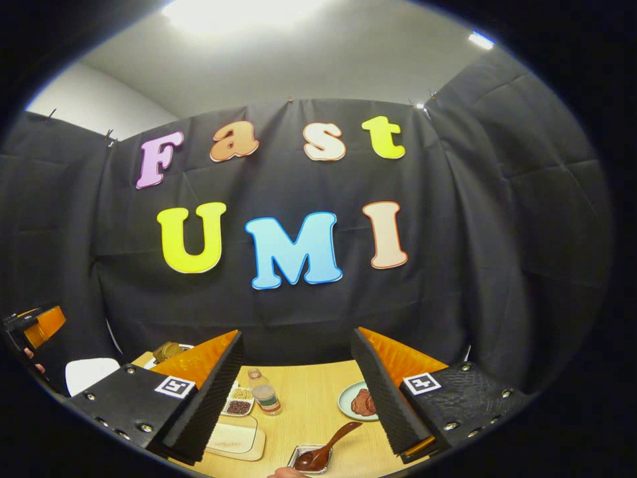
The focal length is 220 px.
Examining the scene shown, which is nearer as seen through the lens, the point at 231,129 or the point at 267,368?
the point at 267,368

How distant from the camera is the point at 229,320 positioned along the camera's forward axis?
74.4cm

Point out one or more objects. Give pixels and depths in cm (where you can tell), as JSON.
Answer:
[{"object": "green plate", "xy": [346, 406]}, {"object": "cooker", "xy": [92, 373]}, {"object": "small shiny holder", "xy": [304, 449]}, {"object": "wooden table", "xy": [314, 411]}, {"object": "small bottle", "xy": [266, 400], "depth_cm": 37.1}]

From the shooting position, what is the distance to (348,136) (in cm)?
90.8

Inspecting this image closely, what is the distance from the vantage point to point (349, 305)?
79.8cm

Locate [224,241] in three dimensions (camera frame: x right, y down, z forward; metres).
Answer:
(-0.363, 0.009, 0.779)

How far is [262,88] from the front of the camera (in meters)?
1.788

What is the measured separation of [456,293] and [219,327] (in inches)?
40.50

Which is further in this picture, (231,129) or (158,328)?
(231,129)

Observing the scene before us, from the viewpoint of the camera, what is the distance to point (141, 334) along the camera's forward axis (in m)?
0.657

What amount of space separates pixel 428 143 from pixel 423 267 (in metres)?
0.704

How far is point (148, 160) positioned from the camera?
712 millimetres

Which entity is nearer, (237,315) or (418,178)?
(237,315)

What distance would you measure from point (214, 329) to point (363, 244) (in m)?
0.724

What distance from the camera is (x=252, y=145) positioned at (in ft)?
2.759

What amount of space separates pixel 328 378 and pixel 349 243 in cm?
57.1

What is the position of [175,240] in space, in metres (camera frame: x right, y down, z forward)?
(-0.583, 0.005, 0.741)

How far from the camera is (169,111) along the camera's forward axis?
172.0cm
